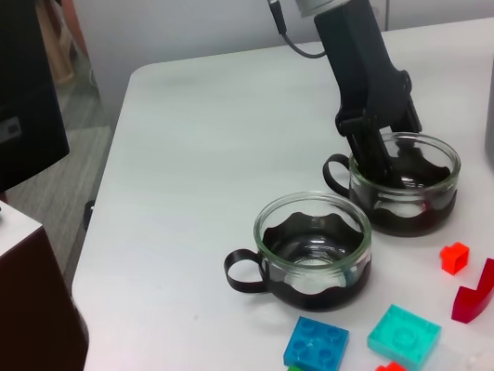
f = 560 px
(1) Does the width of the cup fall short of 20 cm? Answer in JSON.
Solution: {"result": true}
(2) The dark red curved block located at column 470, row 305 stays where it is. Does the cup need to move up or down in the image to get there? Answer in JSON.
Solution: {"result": "down"}
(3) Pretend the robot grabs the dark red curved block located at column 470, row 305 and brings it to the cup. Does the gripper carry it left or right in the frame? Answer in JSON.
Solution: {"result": "left"}
